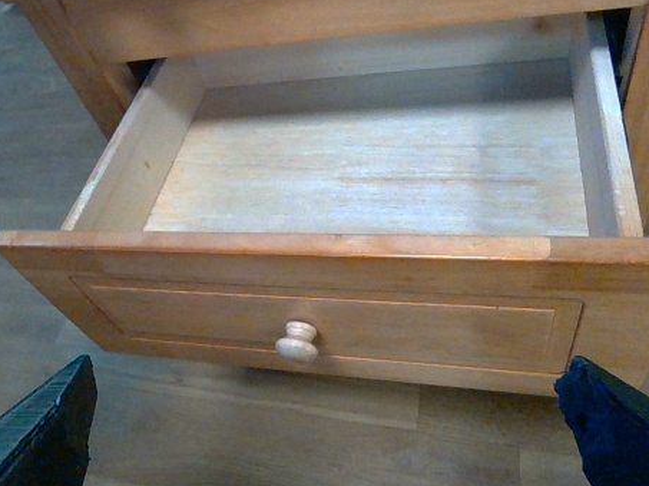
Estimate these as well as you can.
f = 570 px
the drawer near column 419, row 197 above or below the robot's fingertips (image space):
above
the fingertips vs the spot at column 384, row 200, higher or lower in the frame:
lower
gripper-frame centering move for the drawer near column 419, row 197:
99mm right; 110mm down
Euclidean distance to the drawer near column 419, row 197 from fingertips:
338mm
